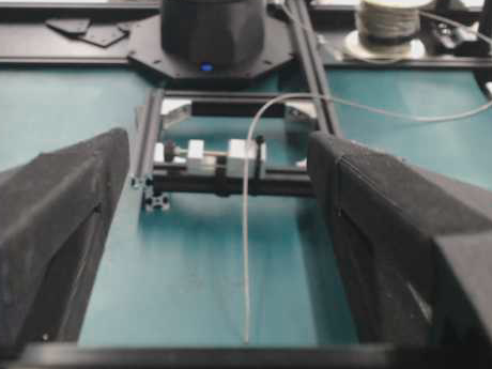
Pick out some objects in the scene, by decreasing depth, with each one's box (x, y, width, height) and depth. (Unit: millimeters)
- black metal bracket: [45, 18, 47, 21]; 897 mm
- black metal bracket: [80, 24, 52, 25]; 872 mm

